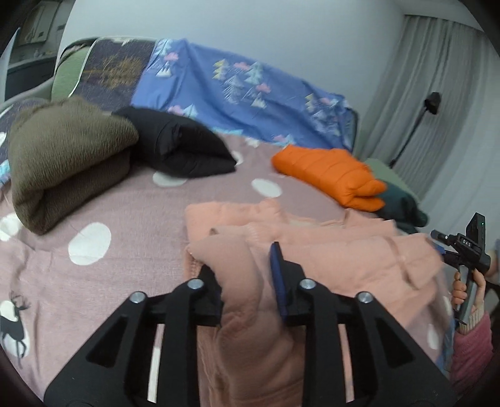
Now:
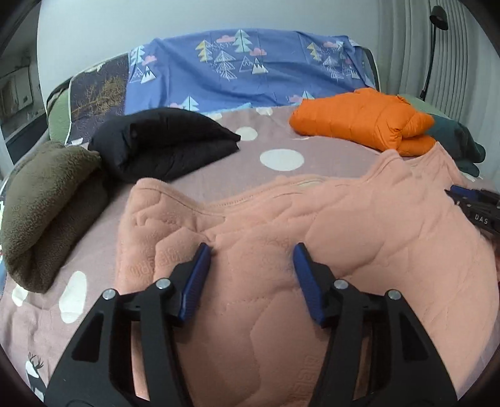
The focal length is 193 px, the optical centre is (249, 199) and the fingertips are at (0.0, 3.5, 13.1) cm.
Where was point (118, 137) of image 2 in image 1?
[168, 132]
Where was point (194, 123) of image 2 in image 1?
[215, 142]
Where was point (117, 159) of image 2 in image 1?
[163, 149]
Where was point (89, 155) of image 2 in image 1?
[134, 132]
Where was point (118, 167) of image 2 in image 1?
[161, 155]
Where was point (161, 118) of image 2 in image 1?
[197, 129]
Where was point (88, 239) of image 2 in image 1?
[108, 200]
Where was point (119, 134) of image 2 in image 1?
[170, 129]
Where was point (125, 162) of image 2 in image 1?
[168, 153]
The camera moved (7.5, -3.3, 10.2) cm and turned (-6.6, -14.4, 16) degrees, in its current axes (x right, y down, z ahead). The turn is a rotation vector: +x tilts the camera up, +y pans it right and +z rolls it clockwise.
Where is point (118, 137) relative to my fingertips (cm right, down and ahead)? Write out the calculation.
Match in image 1: (168, 132)
Lens distortion: too large to triangulate
Depth by eye ≈ 19.4 cm
Right of the camera ≈ -16.6 cm
Down from the camera ≈ -7.7 cm
Offset = (right, down, depth) − fingertips = (-16.6, -7.7, 19.4) − (0.0, 3.5, 13.1) = (-16.6, -11.2, 6.3) cm
Between the fingers? no
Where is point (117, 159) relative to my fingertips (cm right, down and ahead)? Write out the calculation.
Match in image 1: (163, 149)
Lens distortion: too large to triangulate
Depth by eye ≈ 19.3 cm
Right of the camera ≈ -16.2 cm
Down from the camera ≈ -4.9 cm
Offset = (right, down, depth) − fingertips = (-16.2, -4.9, 19.3) − (0.0, 3.5, 13.1) = (-16.2, -8.4, 6.2) cm
Between the fingers? no
